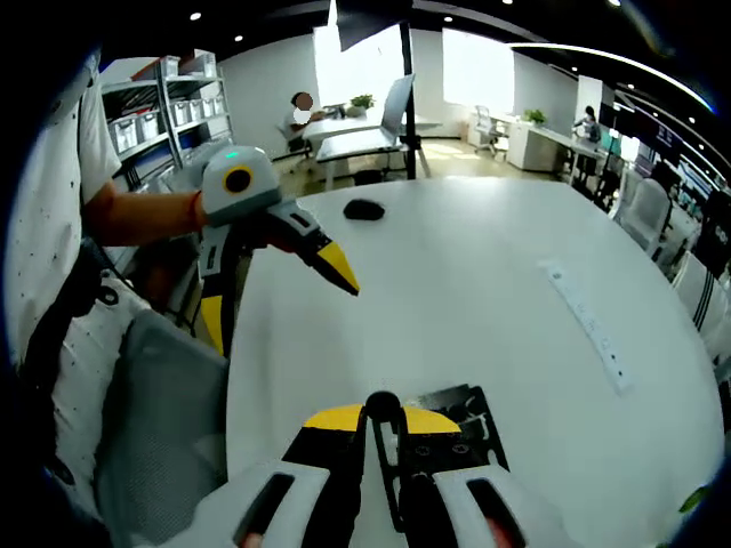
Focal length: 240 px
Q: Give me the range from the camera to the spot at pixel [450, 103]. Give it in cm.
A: Maybe 340.7 cm.
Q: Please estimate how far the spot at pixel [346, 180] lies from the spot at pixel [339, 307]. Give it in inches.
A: Roughly 101.0 in.
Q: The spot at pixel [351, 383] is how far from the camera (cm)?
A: Roughly 29.1 cm.
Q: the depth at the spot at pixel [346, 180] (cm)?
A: Roughly 256.5 cm.
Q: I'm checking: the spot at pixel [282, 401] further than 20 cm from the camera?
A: Yep
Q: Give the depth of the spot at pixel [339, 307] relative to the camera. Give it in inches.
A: Its depth is about 14.8 in.
